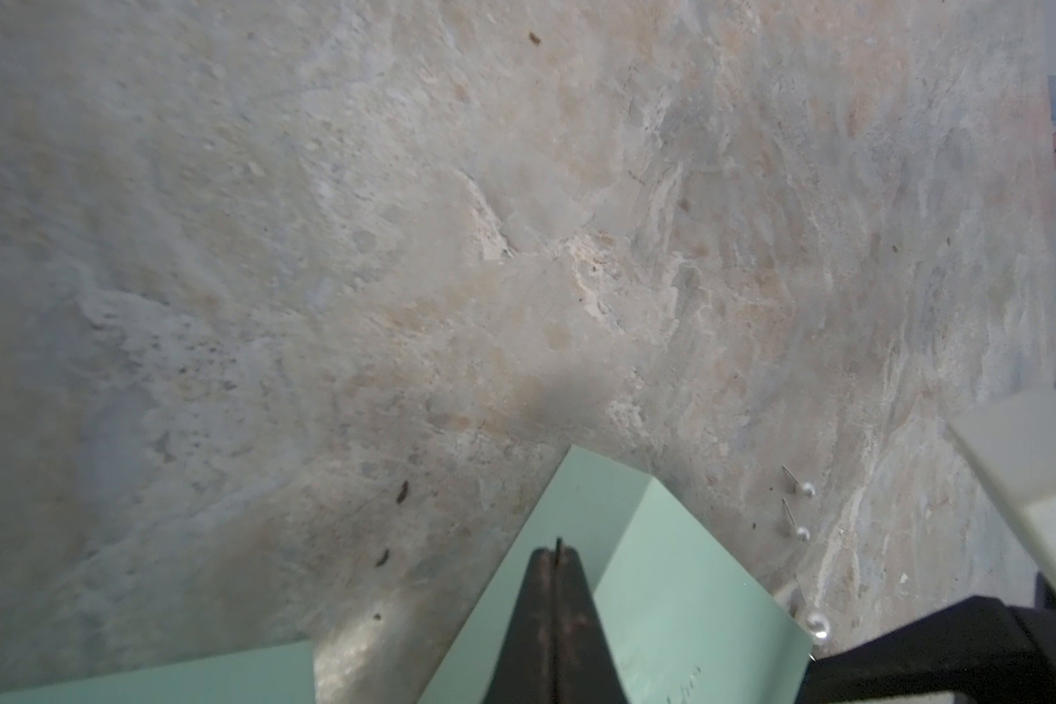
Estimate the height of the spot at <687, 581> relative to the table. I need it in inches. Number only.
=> 1.4
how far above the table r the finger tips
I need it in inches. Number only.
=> 1.3
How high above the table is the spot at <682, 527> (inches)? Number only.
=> 1.4
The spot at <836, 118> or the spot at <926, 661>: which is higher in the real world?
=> spot at <926, 661>
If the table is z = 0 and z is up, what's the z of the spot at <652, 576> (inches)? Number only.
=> 1.5
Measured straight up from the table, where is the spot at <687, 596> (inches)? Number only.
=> 1.5
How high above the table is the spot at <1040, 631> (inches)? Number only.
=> 3.1
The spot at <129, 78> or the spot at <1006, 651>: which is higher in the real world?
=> spot at <1006, 651>
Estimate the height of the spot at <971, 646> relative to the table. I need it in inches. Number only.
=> 2.7
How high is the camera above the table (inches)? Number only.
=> 4.6
